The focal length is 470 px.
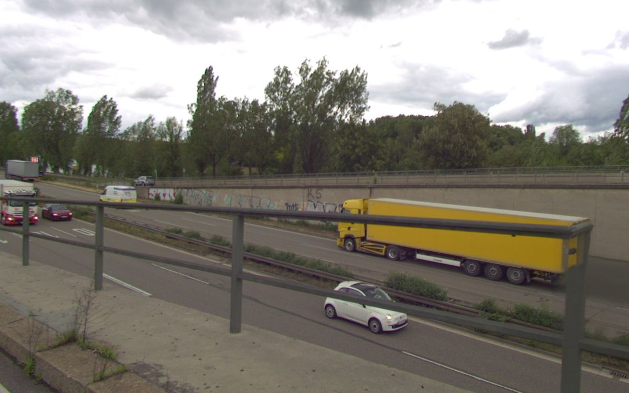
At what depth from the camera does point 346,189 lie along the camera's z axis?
42799 mm

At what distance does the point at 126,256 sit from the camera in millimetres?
31081

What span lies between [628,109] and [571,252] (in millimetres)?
20227

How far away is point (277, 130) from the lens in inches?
2529

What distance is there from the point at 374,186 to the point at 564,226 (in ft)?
57.1

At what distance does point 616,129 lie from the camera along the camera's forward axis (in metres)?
38.4

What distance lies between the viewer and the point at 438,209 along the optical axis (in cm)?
3000

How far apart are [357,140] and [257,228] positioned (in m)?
17.4

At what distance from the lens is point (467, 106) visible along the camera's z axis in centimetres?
4713

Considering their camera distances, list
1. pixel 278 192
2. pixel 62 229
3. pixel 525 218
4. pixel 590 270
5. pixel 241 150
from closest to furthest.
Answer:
1. pixel 590 270
2. pixel 525 218
3. pixel 62 229
4. pixel 278 192
5. pixel 241 150

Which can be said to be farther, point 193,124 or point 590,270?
point 193,124

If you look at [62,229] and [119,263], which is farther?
[62,229]

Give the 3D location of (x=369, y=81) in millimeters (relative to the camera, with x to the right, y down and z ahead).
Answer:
(7519, -15530, 64184)

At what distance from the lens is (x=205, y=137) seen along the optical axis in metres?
69.0

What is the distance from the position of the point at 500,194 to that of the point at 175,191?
144 feet

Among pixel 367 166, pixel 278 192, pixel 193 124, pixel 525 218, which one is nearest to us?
pixel 525 218

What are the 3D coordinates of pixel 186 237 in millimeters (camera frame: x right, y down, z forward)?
(-9174, 2869, 34164)

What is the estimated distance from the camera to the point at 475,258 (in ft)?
93.5

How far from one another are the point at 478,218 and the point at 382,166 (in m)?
25.2

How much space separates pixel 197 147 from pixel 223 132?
8.16 meters

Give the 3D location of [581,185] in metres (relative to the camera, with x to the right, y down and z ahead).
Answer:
(16.92, -0.67, 29.85)

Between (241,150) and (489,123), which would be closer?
(489,123)

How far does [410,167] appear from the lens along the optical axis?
5935 centimetres
